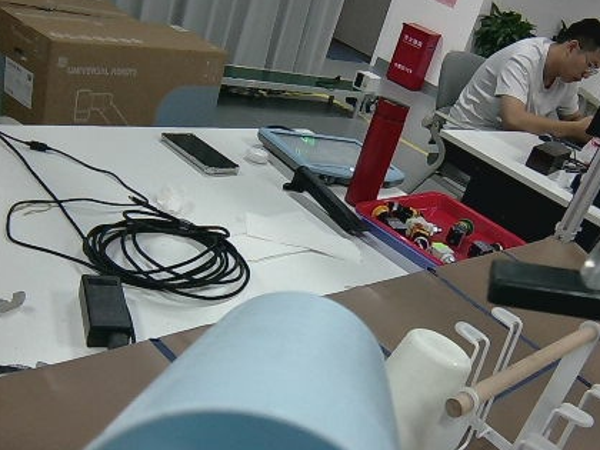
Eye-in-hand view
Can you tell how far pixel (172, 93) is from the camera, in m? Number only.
3.147
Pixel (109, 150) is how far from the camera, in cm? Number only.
124.1
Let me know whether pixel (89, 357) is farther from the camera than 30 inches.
No.
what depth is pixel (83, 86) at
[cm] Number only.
280.4
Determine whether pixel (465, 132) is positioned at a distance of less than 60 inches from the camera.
No.
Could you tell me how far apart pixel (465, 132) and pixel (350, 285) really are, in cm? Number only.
138.9
